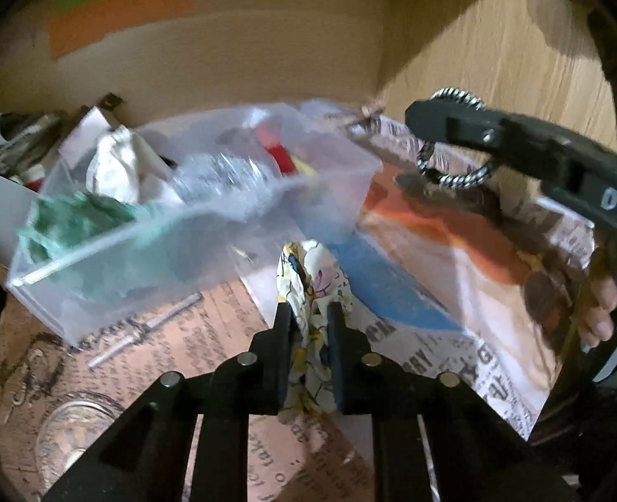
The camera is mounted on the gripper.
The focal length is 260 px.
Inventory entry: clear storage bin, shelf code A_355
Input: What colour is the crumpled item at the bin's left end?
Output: Green
Input: Can you tell how far the floral scrunchie at [313, 285] is from the camera (m)? Just the number.
Output: 0.13
Input: Which is closer: the point at [271, 175], the point at [505, 207]?
Output: point at [271, 175]
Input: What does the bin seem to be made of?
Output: It seems to be made of clear plastic.
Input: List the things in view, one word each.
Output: Bin, fabric, gripper, ring, tablecloth
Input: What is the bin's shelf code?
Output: The bin's shelf code is A_355.
